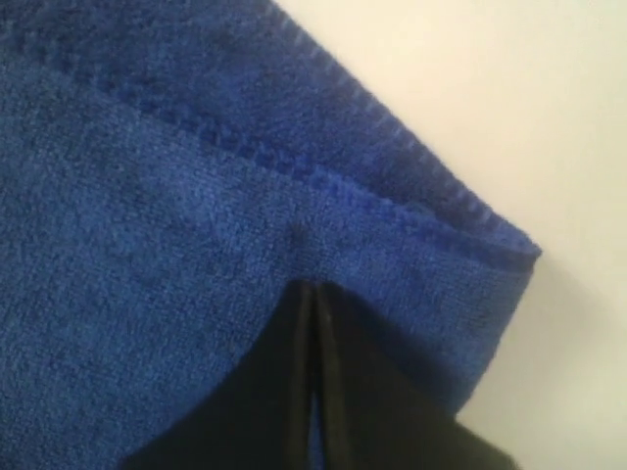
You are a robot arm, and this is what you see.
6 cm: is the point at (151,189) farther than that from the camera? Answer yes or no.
Yes
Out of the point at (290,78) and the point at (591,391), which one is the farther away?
The point at (591,391)
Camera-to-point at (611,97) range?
About 13.8 cm
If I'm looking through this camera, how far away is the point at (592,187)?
About 14.0 cm
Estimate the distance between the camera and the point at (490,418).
About 14.1 cm
